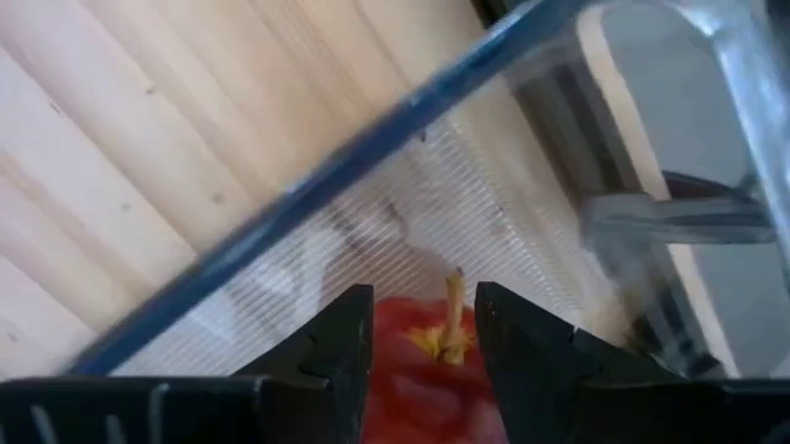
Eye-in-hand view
Query: Sighting down the gripper, is the stemmed fruit located at [425, 358] within 0.02 m of that line?
Result: No
Query: If the hand keeps moving straight where it points, how far until the fingertips are level with the stemmed fruit located at [425, 358], in m?
Result: 0.015 m
